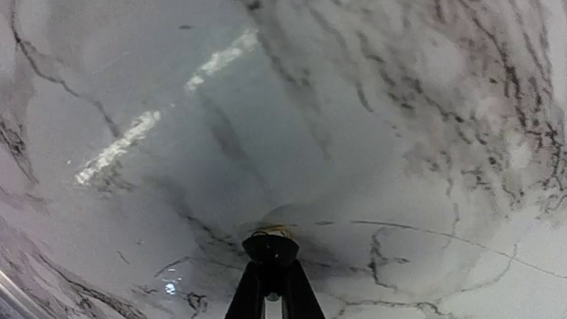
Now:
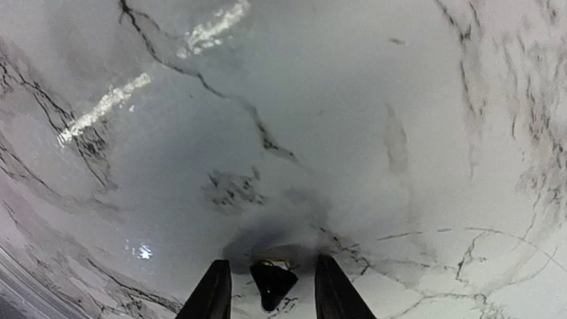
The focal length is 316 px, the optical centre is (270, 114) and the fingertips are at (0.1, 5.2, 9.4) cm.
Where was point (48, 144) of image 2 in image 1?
out of view
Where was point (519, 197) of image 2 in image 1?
[418, 183]
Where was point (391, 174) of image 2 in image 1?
[228, 159]
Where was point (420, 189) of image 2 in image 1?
[268, 175]
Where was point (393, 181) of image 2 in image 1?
[234, 167]
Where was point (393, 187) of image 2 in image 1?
[237, 173]
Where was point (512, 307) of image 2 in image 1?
[484, 317]
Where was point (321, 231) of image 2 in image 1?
[189, 220]
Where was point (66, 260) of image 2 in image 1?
[26, 258]
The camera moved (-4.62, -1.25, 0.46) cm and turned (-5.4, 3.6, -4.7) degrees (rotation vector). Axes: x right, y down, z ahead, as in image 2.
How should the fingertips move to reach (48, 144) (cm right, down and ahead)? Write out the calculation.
Same point in image 1: out of view, so can't triangulate
Estimated depth ≈ 7.7 cm
Right of the camera ≈ -6.6 cm
Down from the camera ≈ 0.9 cm
Offset = (right, down, depth) − fingertips = (-6.6, 0.9, 7.7) − (0.1, 5.2, 9.4) = (-6.7, -4.3, -1.7) cm
If I closed now, would that point be between the fingertips? no
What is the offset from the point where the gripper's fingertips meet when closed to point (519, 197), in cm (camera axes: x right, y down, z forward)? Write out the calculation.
Same point in image 1: (418, 183)
Lens distortion: too large to triangulate
Estimated depth ≈ 7.6 cm
Right of the camera ≈ 8.0 cm
Down from the camera ≈ 2.7 cm
Offset = (right, down, depth) − fingertips = (8.0, 2.7, 7.6) − (0.1, 5.2, 9.4) = (7.9, -2.5, -1.8) cm
If I closed now, would that point be between the fingertips? no
